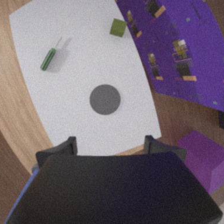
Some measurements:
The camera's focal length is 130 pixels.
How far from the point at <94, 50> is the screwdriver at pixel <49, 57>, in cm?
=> It comes to 14.2cm.
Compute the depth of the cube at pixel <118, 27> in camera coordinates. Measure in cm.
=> Approximately 31.3cm.
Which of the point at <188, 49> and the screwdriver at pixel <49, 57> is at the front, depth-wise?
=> Going with the screwdriver at pixel <49, 57>.
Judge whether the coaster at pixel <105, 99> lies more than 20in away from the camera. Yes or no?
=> no
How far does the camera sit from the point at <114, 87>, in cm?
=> Around 39.4cm.
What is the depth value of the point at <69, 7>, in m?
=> Close to 0.313m.
